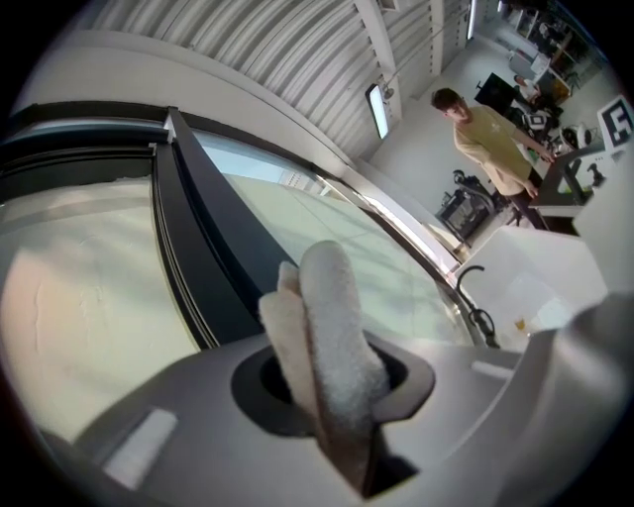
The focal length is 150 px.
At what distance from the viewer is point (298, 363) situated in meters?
0.057

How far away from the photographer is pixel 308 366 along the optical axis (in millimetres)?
57

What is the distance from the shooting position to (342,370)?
52 mm

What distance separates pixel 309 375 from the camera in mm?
55

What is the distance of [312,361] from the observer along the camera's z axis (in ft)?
0.187

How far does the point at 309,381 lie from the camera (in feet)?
0.175
